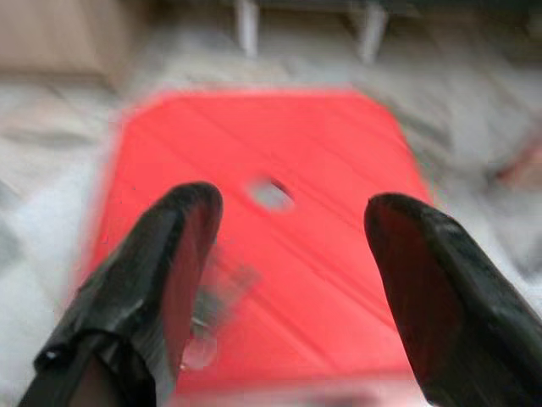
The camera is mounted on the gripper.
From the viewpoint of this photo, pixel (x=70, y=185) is 79.0 centimetres away.
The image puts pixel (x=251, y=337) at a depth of 19.7 centimetres.
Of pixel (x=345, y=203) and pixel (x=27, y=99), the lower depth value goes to pixel (x=345, y=203).
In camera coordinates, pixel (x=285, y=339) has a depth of 19.7 centimetres.
